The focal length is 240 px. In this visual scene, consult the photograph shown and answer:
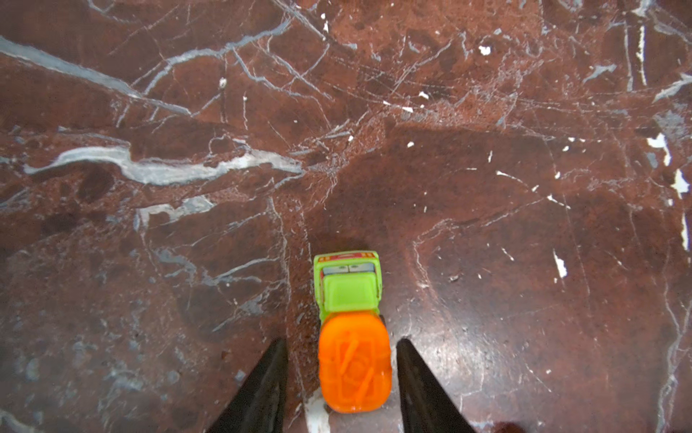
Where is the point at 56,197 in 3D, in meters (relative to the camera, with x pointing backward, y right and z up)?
(-0.113, -0.134, 0.008)

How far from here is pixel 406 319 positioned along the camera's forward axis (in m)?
0.119

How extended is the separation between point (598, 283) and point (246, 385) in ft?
0.561

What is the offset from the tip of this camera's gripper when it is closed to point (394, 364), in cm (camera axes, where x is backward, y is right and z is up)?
(-2.2, 2.4, -1.6)

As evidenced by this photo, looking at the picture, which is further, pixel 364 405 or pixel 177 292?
pixel 177 292

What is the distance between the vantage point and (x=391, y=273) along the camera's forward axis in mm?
120

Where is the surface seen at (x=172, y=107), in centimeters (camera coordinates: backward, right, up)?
(-11.9, -8.4, 4.9)

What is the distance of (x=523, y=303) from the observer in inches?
4.85

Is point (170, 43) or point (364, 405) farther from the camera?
point (170, 43)

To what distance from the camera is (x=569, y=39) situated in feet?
0.442

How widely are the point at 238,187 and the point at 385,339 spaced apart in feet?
0.299

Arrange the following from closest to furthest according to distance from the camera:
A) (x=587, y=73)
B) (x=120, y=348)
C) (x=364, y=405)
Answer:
(x=364, y=405) → (x=120, y=348) → (x=587, y=73)

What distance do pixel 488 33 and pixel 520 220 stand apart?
9.6 cm

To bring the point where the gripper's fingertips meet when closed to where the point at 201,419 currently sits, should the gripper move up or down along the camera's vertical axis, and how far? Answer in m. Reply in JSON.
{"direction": "down", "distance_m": 0.036}

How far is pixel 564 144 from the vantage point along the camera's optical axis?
0.428ft

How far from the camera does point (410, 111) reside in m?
0.126

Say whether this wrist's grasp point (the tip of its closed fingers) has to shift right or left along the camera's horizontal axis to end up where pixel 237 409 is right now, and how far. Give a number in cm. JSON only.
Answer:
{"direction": "left", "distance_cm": 2.7}

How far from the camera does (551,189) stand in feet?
0.421

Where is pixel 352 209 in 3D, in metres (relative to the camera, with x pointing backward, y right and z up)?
(-0.121, 0.004, 0.003)

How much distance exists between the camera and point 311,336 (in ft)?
0.380

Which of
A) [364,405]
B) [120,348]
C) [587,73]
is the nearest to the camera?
[364,405]

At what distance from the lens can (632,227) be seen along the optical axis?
13.0 centimetres

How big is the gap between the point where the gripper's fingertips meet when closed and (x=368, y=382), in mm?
15

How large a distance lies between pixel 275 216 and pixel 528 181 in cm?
13.2

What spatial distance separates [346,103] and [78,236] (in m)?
0.140

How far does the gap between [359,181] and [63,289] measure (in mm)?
144
